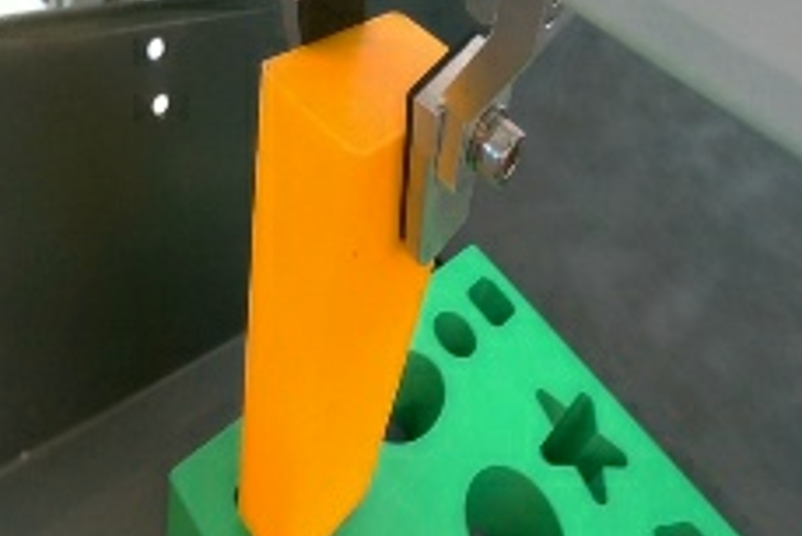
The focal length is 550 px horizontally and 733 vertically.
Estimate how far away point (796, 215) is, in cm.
33.9
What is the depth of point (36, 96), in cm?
21.6
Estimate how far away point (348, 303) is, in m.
0.134
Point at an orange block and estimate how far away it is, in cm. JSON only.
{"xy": [337, 292], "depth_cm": 12.9}
